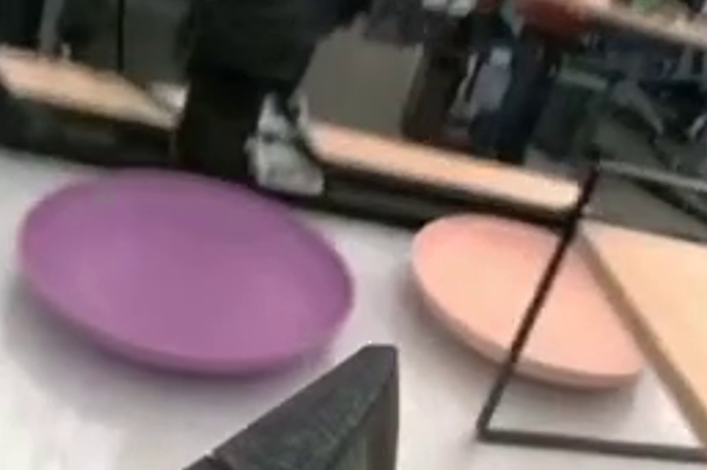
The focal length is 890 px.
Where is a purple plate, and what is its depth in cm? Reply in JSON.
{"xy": [182, 270], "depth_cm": 53.3}
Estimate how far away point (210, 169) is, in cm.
63.6
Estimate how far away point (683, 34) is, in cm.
307.8
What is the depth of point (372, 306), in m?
0.583
